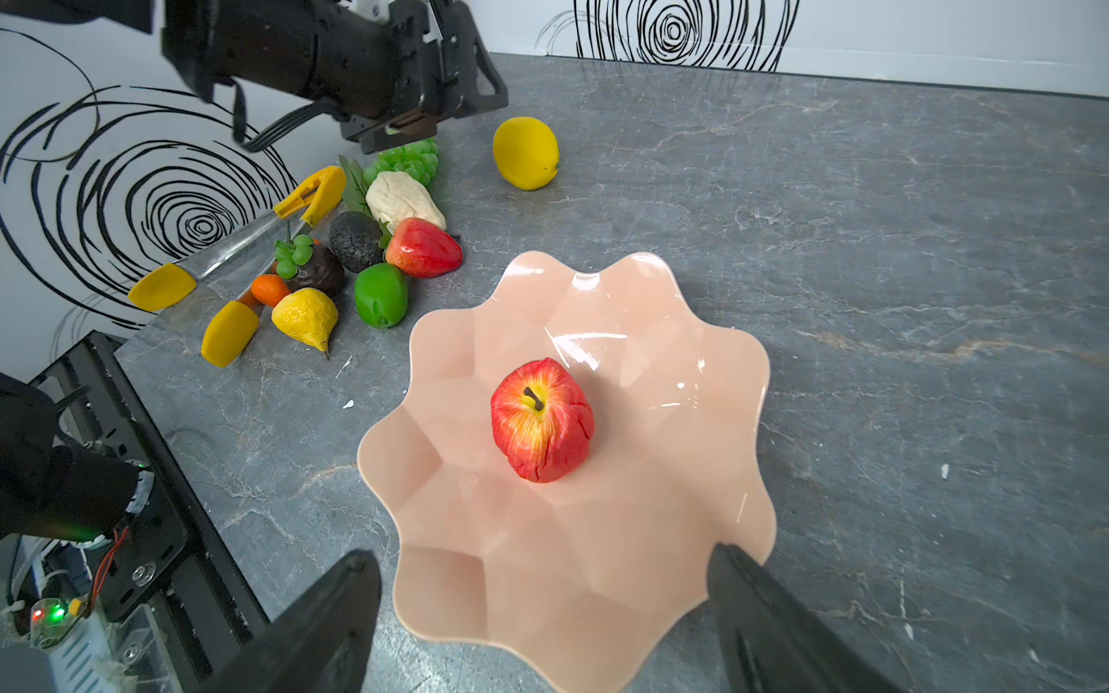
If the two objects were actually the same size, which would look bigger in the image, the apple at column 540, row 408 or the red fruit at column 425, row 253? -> the apple
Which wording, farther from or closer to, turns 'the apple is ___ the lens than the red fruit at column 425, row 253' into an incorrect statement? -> farther from
